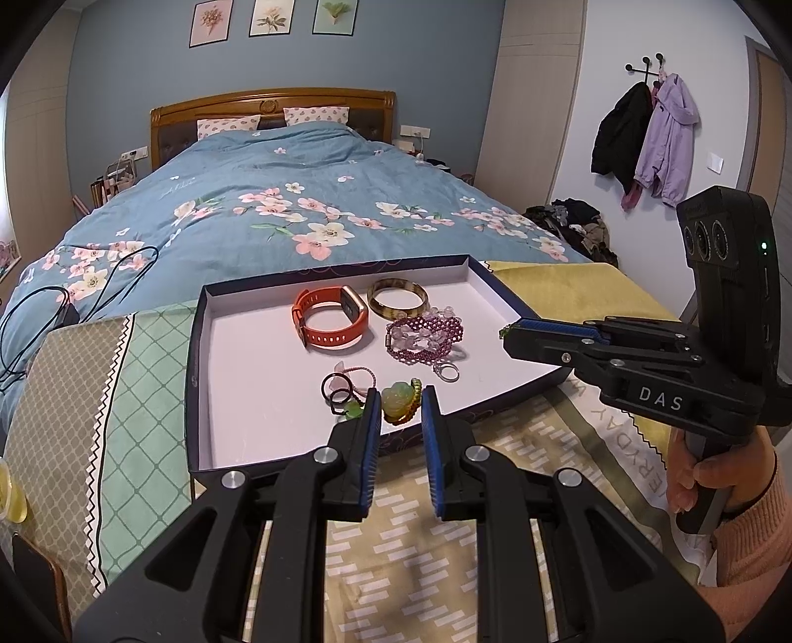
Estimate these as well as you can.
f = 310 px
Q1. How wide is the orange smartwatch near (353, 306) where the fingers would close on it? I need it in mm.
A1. That'd be about 64 mm.

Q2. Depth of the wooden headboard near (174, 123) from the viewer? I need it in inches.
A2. Roughly 51.7 in from the viewpoint.

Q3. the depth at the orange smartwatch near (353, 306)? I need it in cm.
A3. The orange smartwatch near (353, 306) sits about 26.4 cm away.

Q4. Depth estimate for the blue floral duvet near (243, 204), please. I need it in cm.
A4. About 59.2 cm.

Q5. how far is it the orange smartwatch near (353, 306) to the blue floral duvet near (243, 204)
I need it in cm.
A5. Somewhere around 51.8 cm.

